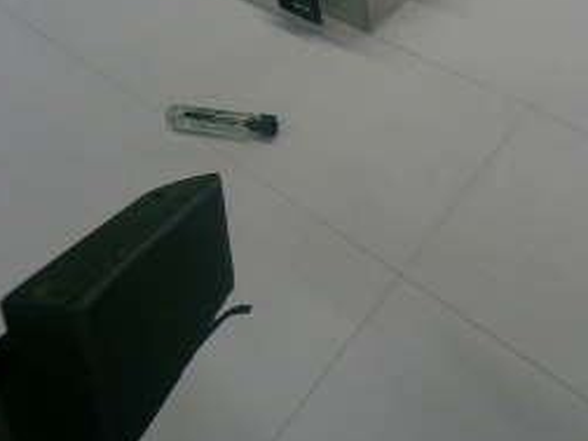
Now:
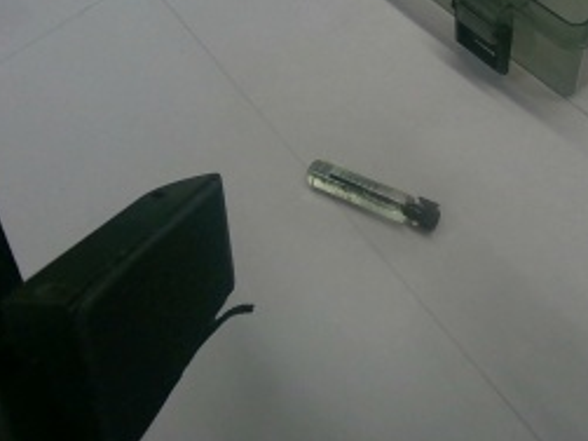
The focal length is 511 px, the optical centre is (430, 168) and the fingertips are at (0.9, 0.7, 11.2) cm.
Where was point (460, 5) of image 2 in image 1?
out of view
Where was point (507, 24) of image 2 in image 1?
out of view
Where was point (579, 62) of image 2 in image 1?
out of view
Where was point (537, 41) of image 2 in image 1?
out of view
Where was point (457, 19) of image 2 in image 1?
out of view
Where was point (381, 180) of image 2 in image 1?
[226, 108]
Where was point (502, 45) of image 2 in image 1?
out of view
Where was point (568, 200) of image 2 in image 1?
[376, 98]
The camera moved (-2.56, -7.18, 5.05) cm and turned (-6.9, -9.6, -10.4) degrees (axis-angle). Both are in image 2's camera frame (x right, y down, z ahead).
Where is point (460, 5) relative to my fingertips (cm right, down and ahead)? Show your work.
Match in image 1: out of view, so can't triangulate
Estimated depth ~ 19.0 cm
Right of the camera = (x - centre x) * depth / focal length = (460 - 430) * 19.0 / 511 = 1.1 cm
Down from the camera = (y - centre y) * depth / focal length = (5 - 168) * 19.0 / 511 = -6.1 cm
Offset = (right, down, depth) - fingertips = (1.1, -6.1, 19.0) - (0.9, 0.7, 11.2) = (0.2, -6.8, 7.8) cm
Between the fingers? no
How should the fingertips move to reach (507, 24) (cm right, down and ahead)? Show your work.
Match in image 1: out of view, so can't triangulate
Estimated depth ~ 18.1 cm
Right of the camera = (x - centre x) * depth / focal length = (507 - 430) * 18.1 / 511 = 2.7 cm
Down from the camera = (y - centre y) * depth / focal length = (24 - 168) * 18.1 / 511 = -5.1 cm
Offset = (right, down, depth) - fingertips = (2.7, -5.1, 18.1) - (0.9, 0.7, 11.2) = (1.8, -5.8, 6.9) cm
Between the fingers? no
